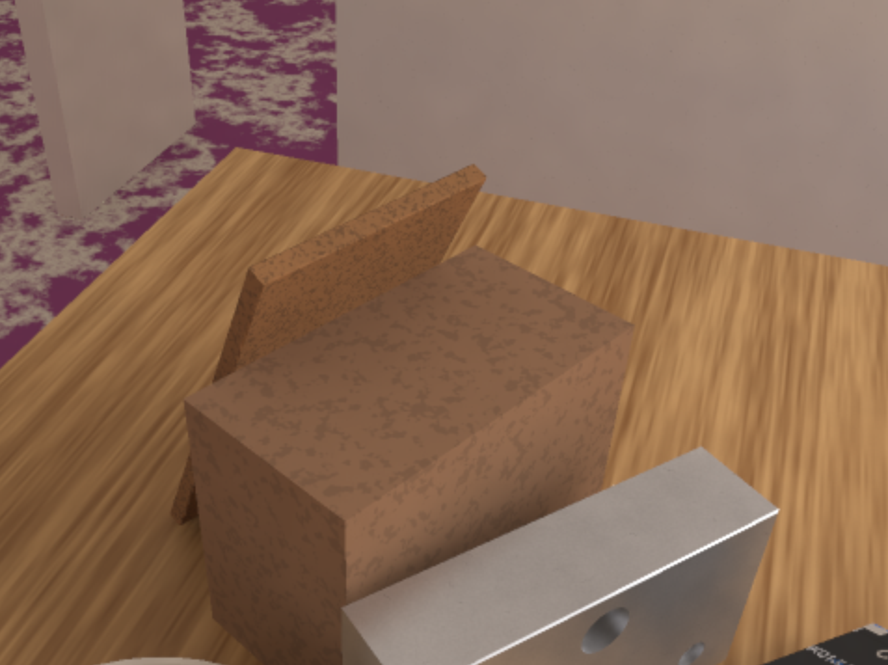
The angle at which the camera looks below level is 35°.
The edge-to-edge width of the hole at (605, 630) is 0.7 inches.
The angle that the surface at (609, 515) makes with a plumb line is 90°.
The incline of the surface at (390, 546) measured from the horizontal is 90°.
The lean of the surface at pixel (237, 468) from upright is 0°.
